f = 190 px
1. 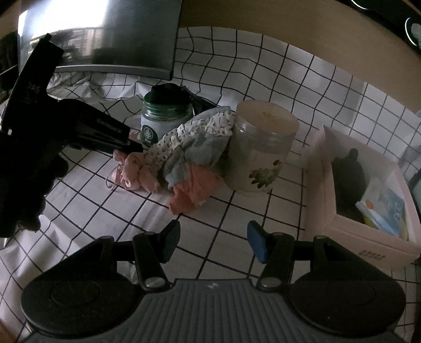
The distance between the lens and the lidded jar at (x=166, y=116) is 9.3 inches.
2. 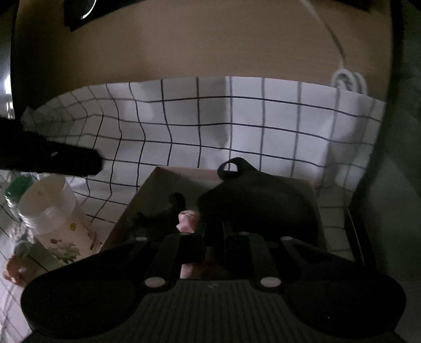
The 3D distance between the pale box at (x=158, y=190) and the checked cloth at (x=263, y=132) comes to 6.2 inches.
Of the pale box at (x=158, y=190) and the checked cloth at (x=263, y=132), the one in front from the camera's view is the pale box.
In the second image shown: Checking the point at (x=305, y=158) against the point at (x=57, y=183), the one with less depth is the point at (x=57, y=183).
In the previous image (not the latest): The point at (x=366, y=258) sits 7.2 inches from the camera.
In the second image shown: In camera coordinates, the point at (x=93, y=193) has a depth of 11.1 inches.
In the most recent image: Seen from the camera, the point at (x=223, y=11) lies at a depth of 7.2 inches.
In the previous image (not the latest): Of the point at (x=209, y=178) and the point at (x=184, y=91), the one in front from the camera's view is the point at (x=209, y=178).
